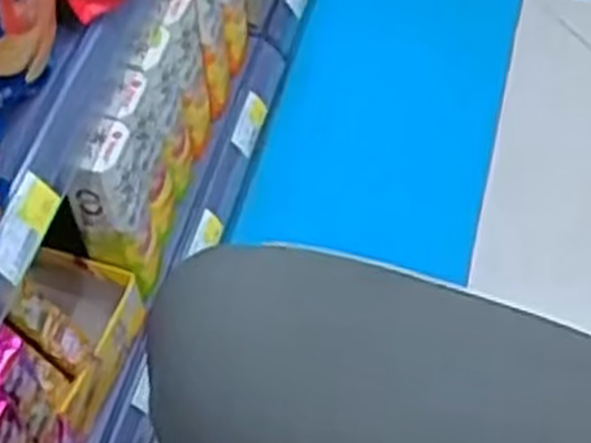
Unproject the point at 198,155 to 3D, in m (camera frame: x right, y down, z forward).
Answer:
(-0.108, -0.073, 1.104)

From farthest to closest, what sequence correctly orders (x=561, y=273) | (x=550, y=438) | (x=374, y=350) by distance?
(x=561, y=273) → (x=374, y=350) → (x=550, y=438)

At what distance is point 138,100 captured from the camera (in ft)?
3.002

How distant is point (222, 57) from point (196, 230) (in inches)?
7.80

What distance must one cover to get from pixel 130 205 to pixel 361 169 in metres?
1.186

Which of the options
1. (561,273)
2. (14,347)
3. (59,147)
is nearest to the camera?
(14,347)

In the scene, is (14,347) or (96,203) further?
(96,203)

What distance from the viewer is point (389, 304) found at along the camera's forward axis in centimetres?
53.5

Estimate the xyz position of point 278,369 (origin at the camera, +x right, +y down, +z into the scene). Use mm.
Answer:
(-9, 78, 527)

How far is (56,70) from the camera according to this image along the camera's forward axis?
815 millimetres

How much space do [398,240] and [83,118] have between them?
135.6 centimetres

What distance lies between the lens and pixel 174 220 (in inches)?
42.02

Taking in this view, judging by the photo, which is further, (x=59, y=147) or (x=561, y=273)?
(x=561, y=273)

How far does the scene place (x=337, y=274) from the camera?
0.551 m

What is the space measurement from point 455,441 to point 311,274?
0.128 metres

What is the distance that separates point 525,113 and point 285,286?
1035mm

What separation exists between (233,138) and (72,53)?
35.4 centimetres

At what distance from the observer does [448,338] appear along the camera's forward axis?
0.513 meters

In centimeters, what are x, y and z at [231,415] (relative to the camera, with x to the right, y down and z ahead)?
(-3.3, 9.9, 51.2)

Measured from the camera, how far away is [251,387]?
1.711 feet

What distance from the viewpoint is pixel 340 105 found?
1.921 metres

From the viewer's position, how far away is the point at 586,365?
19.55 inches

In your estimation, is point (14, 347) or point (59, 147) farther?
point (59, 147)
